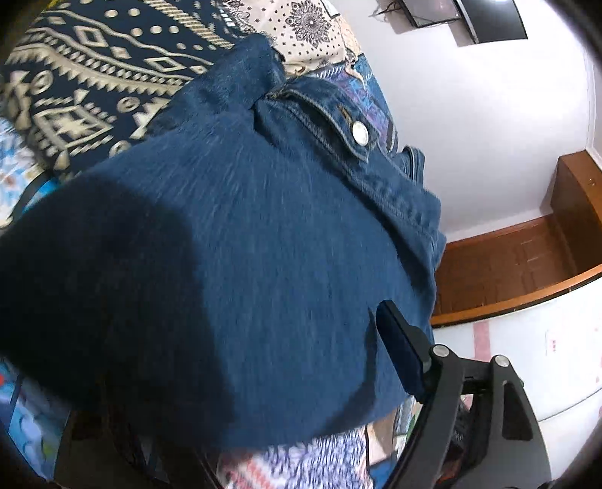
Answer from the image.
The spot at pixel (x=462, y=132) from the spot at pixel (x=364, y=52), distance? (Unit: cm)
Roughly 81.9 cm
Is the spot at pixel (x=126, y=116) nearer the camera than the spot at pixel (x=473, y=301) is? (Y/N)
Y
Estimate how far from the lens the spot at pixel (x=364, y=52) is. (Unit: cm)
Roughly 89.5 cm
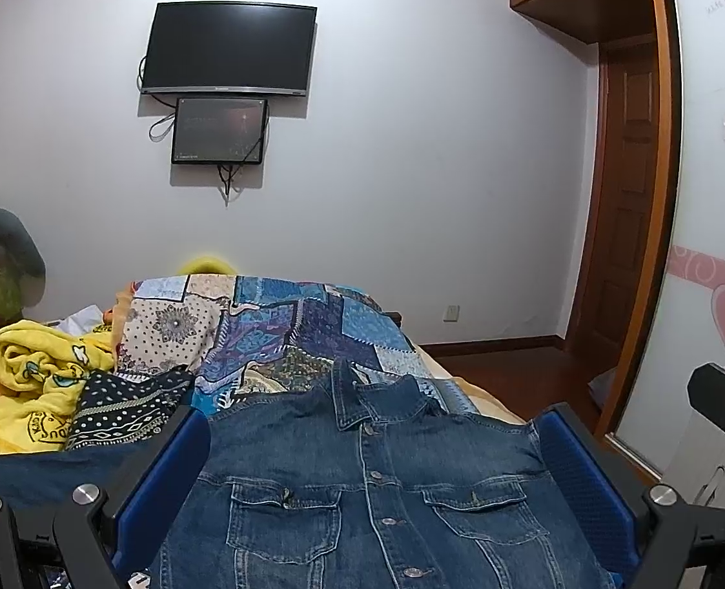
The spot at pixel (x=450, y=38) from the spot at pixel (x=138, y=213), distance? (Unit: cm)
Roughly 170.1 cm
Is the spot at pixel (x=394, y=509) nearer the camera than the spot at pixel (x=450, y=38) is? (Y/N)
Y
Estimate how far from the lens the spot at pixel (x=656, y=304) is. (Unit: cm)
Roughly 110.1 cm
